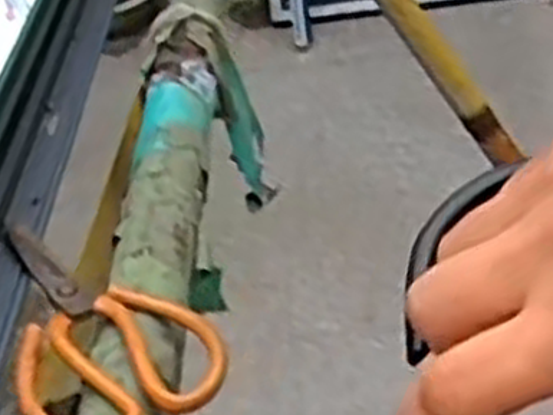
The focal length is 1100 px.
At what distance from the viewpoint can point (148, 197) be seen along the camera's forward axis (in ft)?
2.259

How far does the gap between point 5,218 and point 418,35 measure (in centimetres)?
139.1

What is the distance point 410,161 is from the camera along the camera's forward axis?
2.648 meters

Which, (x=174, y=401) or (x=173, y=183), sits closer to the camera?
(x=174, y=401)

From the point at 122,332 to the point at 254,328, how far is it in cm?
163.3

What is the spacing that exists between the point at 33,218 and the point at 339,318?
5.222ft

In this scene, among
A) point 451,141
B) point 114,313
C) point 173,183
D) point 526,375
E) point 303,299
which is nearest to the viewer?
point 526,375

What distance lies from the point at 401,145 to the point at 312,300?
0.604 metres

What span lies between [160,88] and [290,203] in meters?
1.706

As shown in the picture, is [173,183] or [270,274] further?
[270,274]

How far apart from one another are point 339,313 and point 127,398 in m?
1.739

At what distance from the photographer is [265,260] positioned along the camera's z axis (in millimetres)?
2340

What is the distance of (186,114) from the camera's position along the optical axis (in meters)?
0.769

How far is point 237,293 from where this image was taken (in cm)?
226.0

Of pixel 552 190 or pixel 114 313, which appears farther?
pixel 114 313

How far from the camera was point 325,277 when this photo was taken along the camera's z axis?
2.336 metres

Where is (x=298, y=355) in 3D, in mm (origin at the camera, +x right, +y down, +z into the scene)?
(41, 283, 2132)

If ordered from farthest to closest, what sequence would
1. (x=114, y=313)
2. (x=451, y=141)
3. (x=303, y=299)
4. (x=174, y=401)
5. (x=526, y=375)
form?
(x=451, y=141)
(x=303, y=299)
(x=114, y=313)
(x=174, y=401)
(x=526, y=375)

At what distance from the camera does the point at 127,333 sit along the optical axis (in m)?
0.572

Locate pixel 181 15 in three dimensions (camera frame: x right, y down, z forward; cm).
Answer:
(-7.8, -15.9, 89.7)

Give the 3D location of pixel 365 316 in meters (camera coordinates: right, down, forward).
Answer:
(0.180, 0.220, 2.249)

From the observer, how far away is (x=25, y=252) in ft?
2.090

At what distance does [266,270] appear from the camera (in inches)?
91.47
